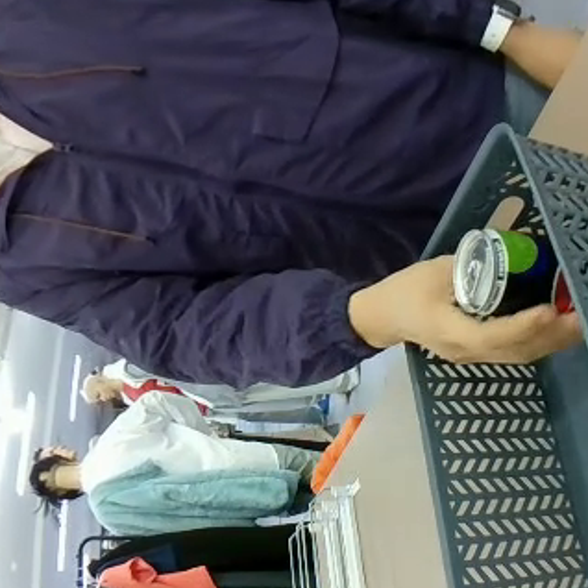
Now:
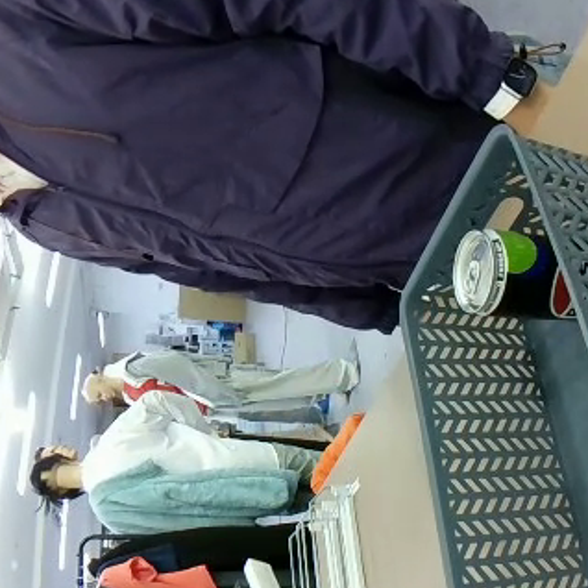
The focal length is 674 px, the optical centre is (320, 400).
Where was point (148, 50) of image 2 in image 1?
moved
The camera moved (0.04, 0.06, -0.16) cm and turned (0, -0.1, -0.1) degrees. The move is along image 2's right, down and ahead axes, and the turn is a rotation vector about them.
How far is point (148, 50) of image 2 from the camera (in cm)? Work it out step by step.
In image 1: it moved, so can't triangulate
Depth ≈ 60.6 cm
